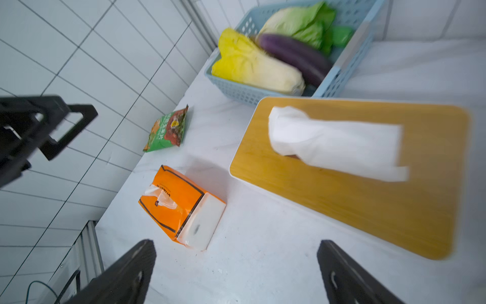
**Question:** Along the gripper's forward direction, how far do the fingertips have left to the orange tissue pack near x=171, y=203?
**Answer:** Roughly 6.2 inches ahead of the tips.

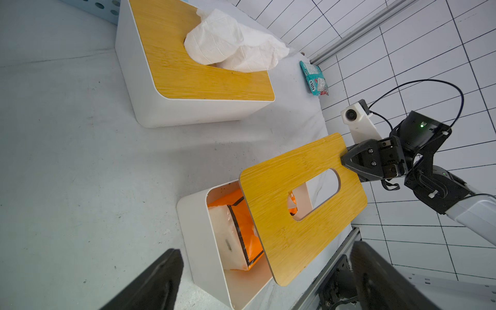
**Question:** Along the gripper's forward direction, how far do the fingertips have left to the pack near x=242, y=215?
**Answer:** Roughly 4.4 inches ahead of the tips.

